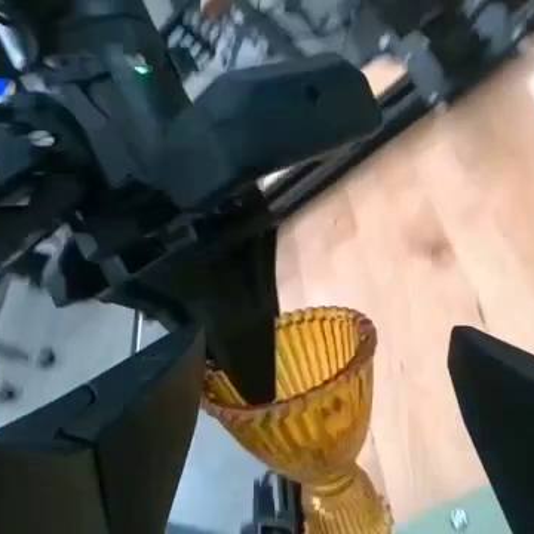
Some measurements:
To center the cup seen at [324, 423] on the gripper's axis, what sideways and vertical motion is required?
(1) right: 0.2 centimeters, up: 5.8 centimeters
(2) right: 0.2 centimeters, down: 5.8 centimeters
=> (2) right: 0.2 centimeters, down: 5.8 centimeters
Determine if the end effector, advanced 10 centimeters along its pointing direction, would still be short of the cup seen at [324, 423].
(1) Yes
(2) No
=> (2) No
